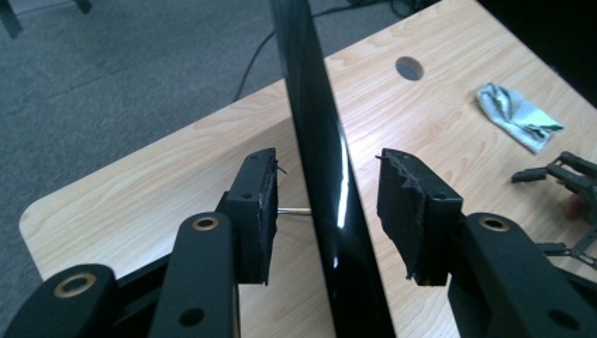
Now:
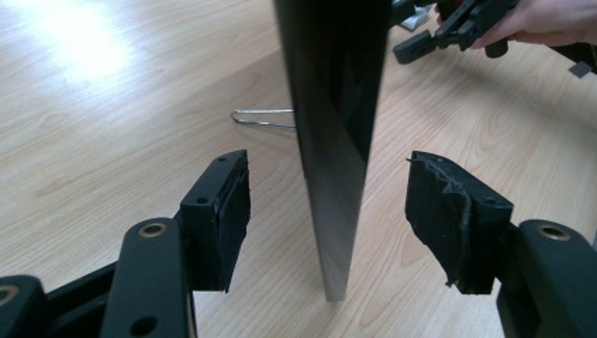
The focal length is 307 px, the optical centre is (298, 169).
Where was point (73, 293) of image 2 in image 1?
on the gripper
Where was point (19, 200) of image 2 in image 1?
[263, 323]
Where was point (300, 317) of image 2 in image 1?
out of view
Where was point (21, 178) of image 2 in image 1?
[262, 304]
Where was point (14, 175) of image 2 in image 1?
[257, 301]
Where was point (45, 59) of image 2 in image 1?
hidden
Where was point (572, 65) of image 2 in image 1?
out of view
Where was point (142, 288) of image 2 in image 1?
on the gripper
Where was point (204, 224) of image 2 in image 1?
on the gripper
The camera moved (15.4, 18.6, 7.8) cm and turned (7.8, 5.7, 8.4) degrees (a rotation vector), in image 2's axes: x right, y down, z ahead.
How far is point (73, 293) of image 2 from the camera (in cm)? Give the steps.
In image 1: it moves with the camera, so can't triangulate
Depth by eye ≈ 6.3 cm
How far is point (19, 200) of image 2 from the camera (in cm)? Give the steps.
In image 1: (263, 323)
Lens distortion: small
Without the rotation = (263, 323) rotated by (-7.8, -5.7, -8.4) degrees = (256, 388)
Disparity in x = 256 - 19 = 237 px
Pixels from centre = 256 - 298 = -42 px
Depth = (focal length · move right - pixels from centre · move ahead) / disparity = (307 · 15.4 - (-42) · 7.8) / 237 = (4727.8 - (-327.6)) / 237 = 5055.4 / 237 = 21.3 cm
